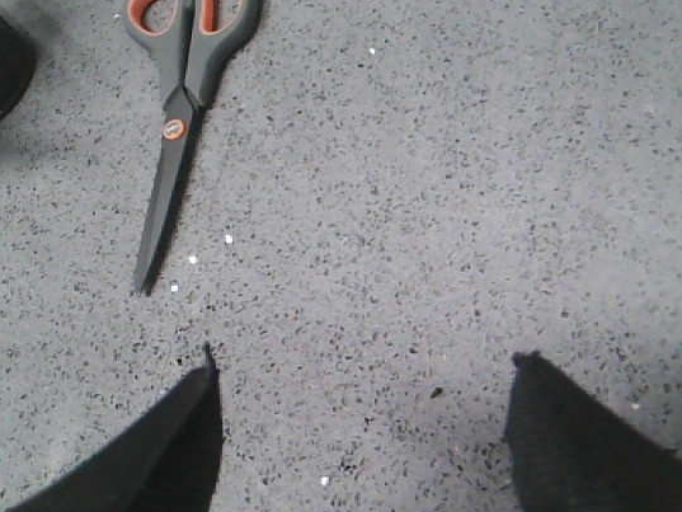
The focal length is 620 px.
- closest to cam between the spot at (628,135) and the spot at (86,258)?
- The spot at (628,135).
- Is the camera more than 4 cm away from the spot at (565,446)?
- Yes.
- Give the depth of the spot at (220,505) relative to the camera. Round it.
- 23 cm.
